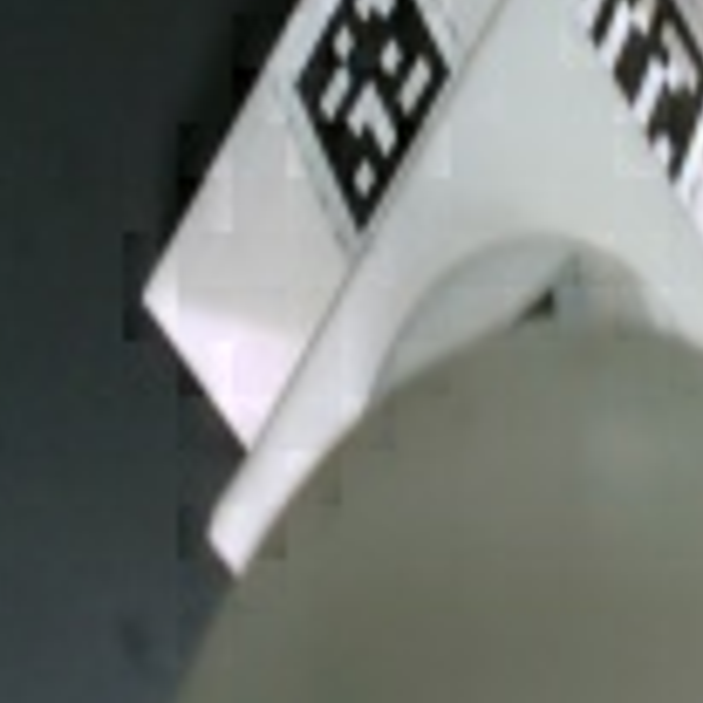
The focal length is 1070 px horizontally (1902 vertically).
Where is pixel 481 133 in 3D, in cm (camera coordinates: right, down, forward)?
(1.5, -1.4, 12.4)

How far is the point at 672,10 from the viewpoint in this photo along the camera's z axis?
168 mm

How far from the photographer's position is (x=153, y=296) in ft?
0.612

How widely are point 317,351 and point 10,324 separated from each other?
0.088 metres

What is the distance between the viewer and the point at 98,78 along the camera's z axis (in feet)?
0.624

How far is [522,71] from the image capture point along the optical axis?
0.401 feet

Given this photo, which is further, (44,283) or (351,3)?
(44,283)

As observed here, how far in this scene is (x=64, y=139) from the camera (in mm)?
193

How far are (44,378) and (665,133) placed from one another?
111 millimetres

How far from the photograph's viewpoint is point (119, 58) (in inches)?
7.45

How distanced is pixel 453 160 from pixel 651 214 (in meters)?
0.024

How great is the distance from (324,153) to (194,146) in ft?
0.096

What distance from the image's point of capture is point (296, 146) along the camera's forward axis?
175 mm

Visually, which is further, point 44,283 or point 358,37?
point 44,283

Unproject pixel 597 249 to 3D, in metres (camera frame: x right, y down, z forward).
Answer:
(0.029, -0.007, 0.124)

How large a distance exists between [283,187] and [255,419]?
0.93 inches

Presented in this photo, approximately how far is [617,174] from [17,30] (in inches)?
4.35

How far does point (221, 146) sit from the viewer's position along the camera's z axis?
0.626 feet

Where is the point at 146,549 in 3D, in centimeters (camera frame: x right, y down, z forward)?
(-3.7, 2.0, 20.6)

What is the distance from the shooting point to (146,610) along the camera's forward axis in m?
0.208
